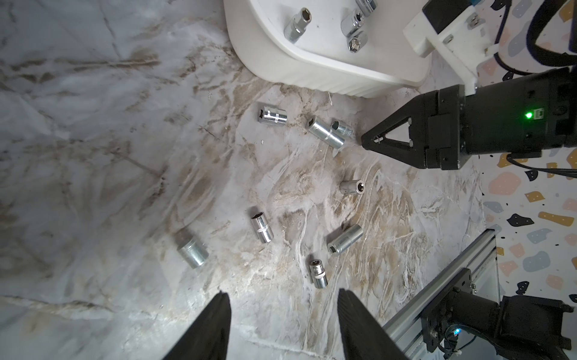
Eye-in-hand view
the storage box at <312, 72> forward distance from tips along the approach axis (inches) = 5
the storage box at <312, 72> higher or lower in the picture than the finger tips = higher
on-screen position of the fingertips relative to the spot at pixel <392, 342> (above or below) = above
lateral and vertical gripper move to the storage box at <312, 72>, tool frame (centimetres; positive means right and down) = (2, -9)
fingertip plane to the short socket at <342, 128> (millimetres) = 183
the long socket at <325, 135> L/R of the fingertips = right
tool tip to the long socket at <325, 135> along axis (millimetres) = 166
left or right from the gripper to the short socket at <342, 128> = right
